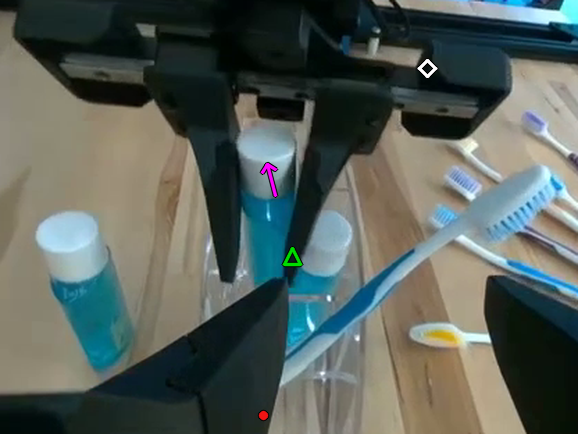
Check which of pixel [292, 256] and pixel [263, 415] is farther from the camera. Pixel [292, 256]
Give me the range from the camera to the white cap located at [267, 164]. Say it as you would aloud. One hundred sixty-six millimetres
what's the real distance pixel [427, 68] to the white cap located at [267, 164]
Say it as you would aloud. Seventy-one millimetres
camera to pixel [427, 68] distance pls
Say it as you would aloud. One hundred sixty-six millimetres
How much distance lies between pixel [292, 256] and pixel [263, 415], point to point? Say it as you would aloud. One hundred three millimetres
